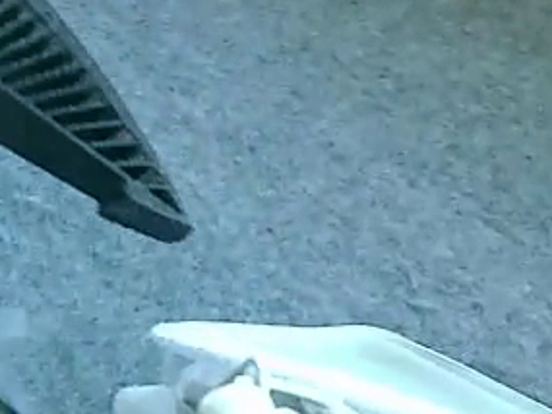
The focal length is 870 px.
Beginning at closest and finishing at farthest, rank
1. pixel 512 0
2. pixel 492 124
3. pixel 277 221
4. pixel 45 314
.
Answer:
pixel 45 314
pixel 277 221
pixel 492 124
pixel 512 0

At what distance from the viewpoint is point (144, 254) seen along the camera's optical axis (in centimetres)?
36.4

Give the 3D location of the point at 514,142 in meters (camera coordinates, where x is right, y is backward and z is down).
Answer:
(0.119, -0.439, -0.032)

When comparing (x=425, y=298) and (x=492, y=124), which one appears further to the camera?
(x=492, y=124)

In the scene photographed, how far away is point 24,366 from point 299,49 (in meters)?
0.244

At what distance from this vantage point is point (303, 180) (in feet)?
1.330

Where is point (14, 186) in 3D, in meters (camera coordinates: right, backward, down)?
(-0.115, -0.388, -0.009)

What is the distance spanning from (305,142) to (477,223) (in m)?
0.092

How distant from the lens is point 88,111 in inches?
6.36

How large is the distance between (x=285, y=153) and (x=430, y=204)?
7.3 cm

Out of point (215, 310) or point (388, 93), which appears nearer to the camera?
point (215, 310)

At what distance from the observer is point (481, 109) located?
45.8 centimetres

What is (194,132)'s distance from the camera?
426mm

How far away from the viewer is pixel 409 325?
34.5cm

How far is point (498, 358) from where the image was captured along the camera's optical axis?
33.6 cm

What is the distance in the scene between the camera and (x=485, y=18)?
52.4cm

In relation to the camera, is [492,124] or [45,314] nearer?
[45,314]

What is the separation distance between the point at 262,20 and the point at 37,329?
0.805 feet

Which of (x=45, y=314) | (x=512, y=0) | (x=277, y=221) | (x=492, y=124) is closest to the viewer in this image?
(x=45, y=314)

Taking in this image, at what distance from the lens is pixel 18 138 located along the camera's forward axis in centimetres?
16.0

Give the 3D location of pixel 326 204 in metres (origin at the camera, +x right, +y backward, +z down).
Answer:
(0.023, -0.395, -0.001)

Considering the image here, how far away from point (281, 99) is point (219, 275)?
12.7 cm

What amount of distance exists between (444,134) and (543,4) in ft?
0.507
